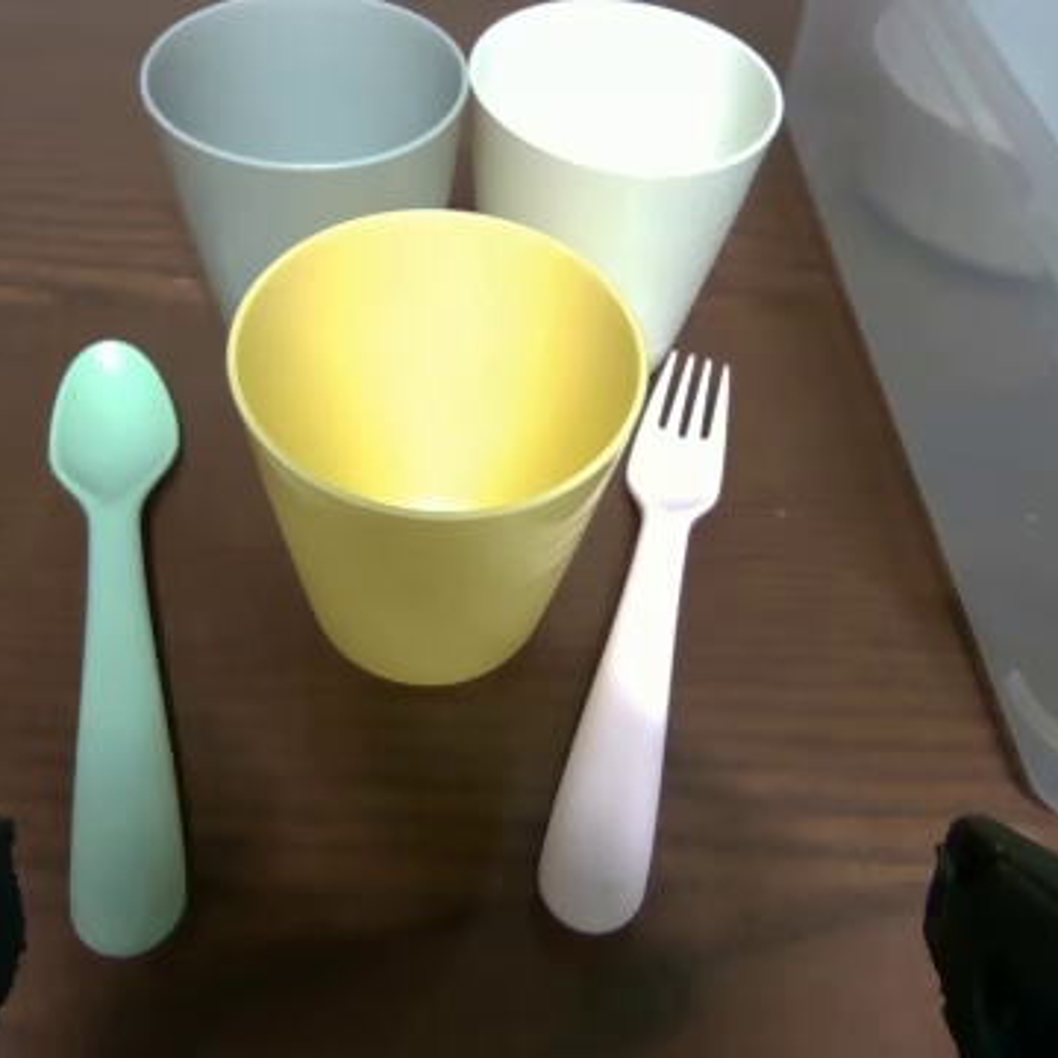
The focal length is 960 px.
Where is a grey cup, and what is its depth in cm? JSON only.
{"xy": [301, 89], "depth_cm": 25.1}
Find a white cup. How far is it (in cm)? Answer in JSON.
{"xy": [627, 116], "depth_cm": 26.0}
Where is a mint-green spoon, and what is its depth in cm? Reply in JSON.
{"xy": [113, 415], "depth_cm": 25.0}
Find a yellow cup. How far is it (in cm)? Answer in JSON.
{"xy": [433, 342], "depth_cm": 20.8}
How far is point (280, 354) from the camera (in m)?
0.184
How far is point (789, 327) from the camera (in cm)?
30.3
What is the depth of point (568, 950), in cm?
19.2
